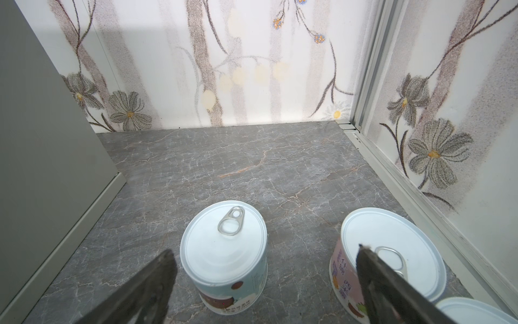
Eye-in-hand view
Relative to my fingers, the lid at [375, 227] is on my right.
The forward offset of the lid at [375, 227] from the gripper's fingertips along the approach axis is six centimetres.
